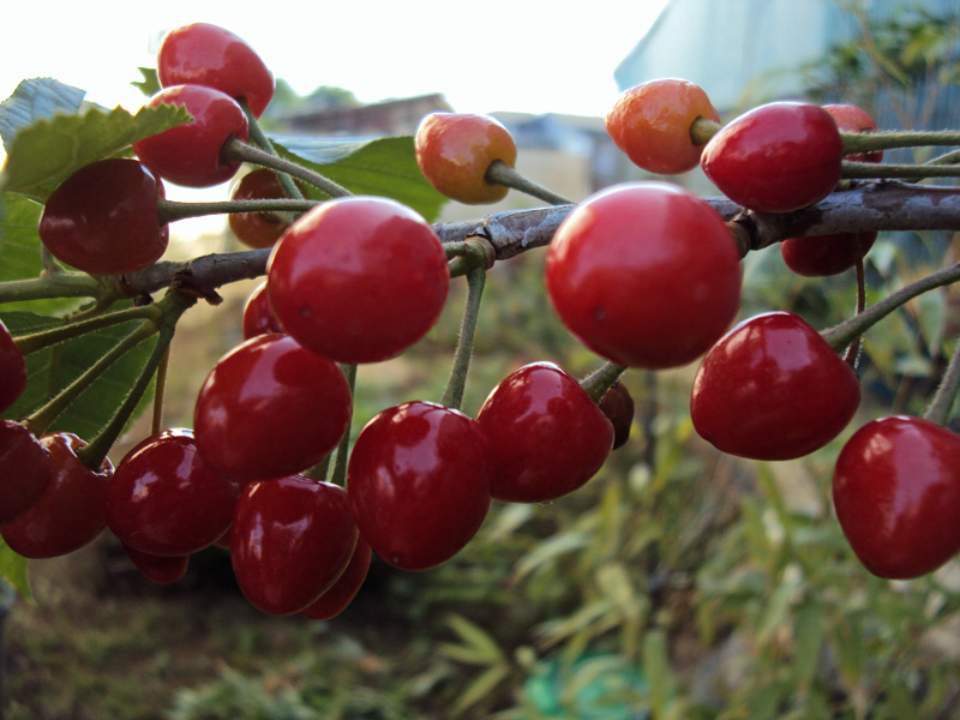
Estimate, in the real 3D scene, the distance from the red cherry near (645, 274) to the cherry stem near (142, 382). 6.3 cm.
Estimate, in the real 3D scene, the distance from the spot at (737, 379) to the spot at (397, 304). 3.9 cm.
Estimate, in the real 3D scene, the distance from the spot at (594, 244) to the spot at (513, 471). 3.3 cm.
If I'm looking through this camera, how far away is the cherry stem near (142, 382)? 12.6 cm.
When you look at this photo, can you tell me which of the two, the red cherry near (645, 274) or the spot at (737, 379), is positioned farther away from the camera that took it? The spot at (737, 379).
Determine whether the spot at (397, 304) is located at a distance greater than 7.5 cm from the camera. Yes.
